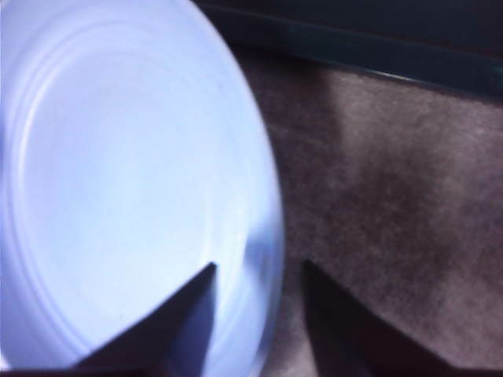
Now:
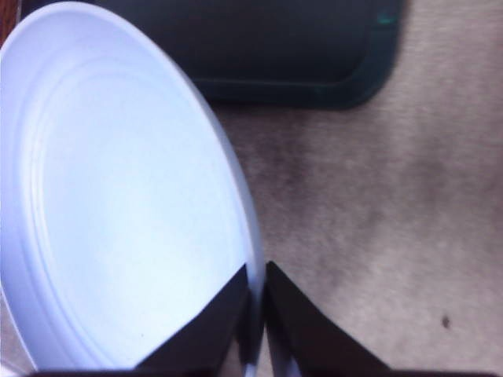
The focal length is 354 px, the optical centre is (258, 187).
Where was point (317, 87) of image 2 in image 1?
[496, 63]
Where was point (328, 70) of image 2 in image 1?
out of view
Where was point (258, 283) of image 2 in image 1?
on the gripper
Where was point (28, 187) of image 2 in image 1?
out of view
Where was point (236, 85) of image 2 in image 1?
[333, 35]
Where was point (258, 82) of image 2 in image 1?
[377, 35]
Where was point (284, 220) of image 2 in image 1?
[377, 274]
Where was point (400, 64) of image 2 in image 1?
out of view
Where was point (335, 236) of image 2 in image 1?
[466, 323]
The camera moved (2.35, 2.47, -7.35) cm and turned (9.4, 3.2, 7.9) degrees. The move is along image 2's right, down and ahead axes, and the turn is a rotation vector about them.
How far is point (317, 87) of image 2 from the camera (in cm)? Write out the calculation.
In image 1: (496, 63)
Lens distortion: small
Without the rotation = (496, 63) rotated by (-9.4, -3.2, -7.9) degrees = (444, 101)
Disparity in x = 444 - 317 = 127 px
Pixels from centre = 444 - 258 = 186 px
Depth = (focal length × move right - pixels from centre × move ahead) / disparity = (354 × 2.35 - 186 × (-7.35)) / 127 = (831.9 - (-1367.1)) / 127 = 2199 / 127 = 17.3 cm
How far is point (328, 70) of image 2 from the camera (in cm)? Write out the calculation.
In image 1: out of view, so can't triangulate
Depth by eye ≈ 17.2 cm
